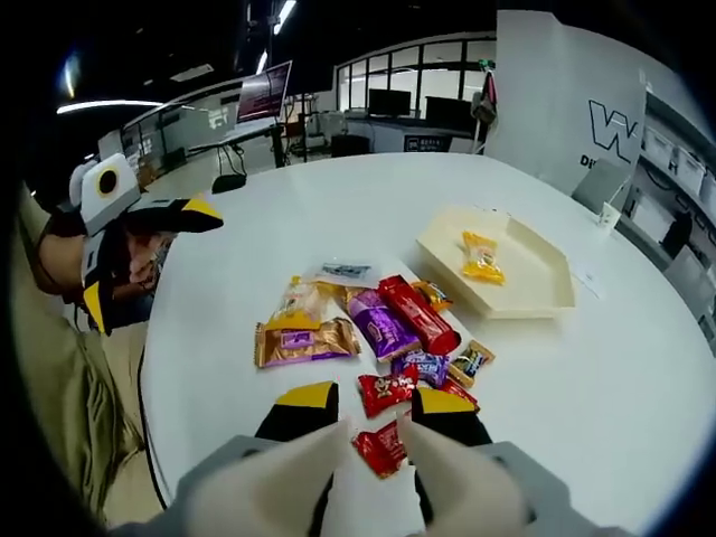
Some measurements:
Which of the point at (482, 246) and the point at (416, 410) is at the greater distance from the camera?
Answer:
The point at (482, 246).
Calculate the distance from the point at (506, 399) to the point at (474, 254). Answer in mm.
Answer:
Roughly 165 mm.
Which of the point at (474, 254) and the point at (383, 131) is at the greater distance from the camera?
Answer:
The point at (383, 131).
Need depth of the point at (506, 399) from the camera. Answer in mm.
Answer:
Roughly 148 mm.
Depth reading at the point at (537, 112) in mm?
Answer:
Roughly 1439 mm.
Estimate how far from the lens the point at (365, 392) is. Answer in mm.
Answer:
Roughly 149 mm.
